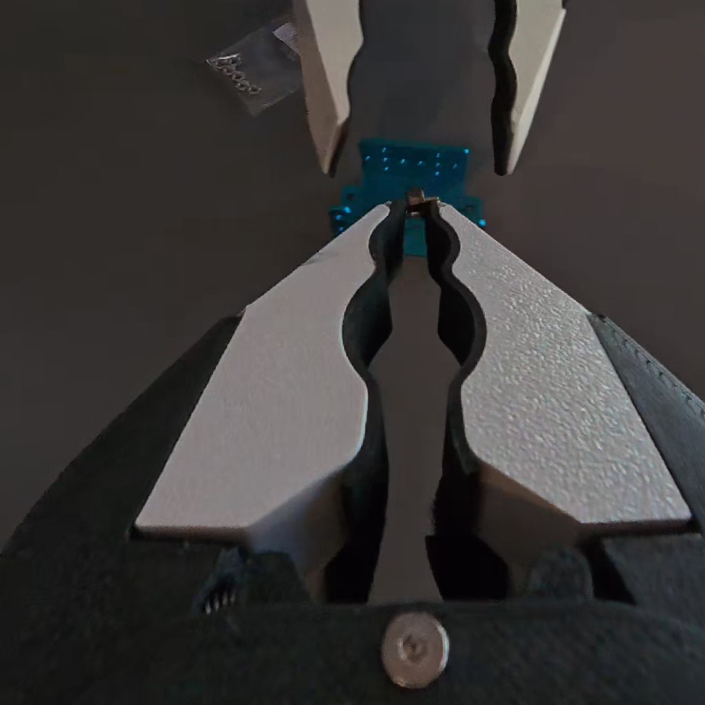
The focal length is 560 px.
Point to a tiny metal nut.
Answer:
(415, 201)

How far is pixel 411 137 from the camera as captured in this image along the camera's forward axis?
0.233 metres

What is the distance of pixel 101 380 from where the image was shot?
221 millimetres

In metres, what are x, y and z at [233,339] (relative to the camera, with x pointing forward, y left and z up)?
(0.095, 0.018, 0.003)

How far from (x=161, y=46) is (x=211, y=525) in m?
0.256

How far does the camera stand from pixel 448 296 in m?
0.103

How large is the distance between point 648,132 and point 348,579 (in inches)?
8.39

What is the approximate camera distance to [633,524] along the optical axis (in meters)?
0.065

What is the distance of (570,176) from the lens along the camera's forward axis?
0.725ft

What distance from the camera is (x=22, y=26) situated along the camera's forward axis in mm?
266

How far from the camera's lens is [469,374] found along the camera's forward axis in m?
0.088

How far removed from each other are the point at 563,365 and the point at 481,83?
0.198 m

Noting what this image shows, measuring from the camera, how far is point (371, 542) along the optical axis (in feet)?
0.650

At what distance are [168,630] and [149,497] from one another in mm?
19

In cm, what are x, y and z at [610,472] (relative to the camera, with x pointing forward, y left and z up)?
(7.0, -3.3, -1.4)
